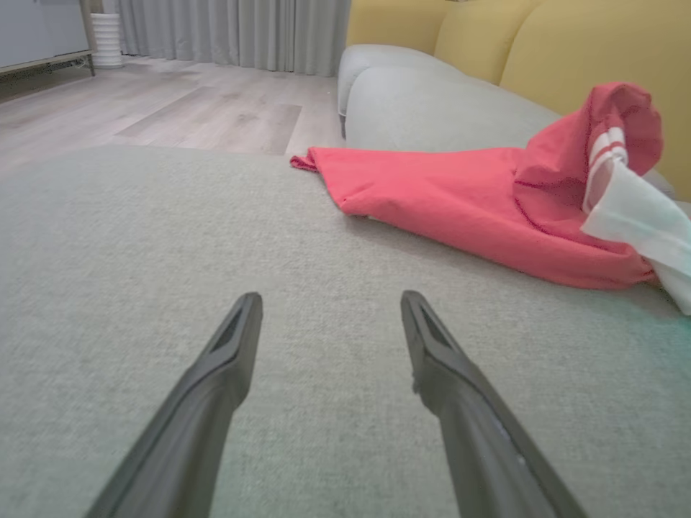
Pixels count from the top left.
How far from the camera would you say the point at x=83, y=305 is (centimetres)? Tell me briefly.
The point at x=83, y=305 appears at a camera distance of 18.0 cm.
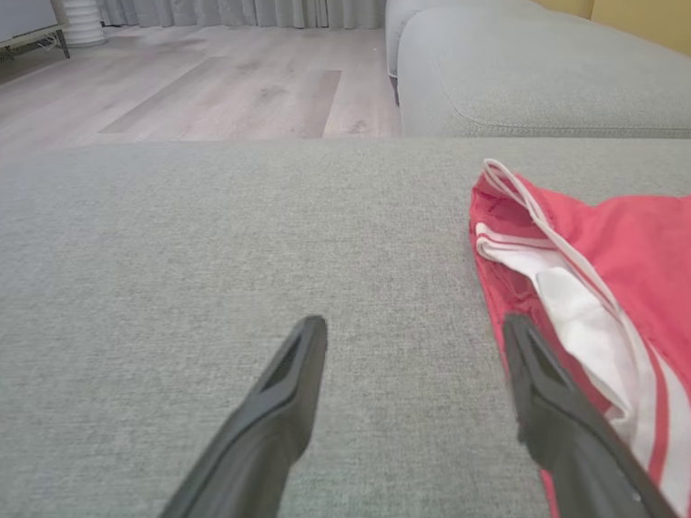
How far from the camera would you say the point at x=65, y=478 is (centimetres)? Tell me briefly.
The point at x=65, y=478 appears at a camera distance of 14.6 cm.
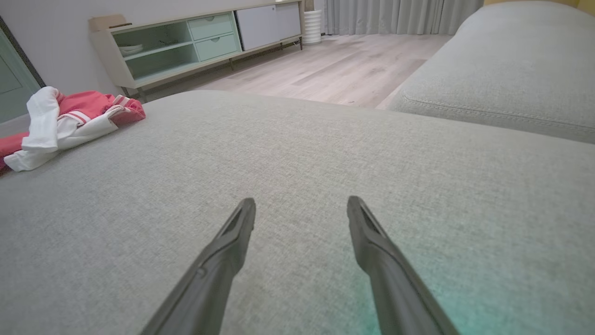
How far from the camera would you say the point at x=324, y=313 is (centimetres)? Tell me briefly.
The point at x=324, y=313 appears at a camera distance of 9.6 cm.
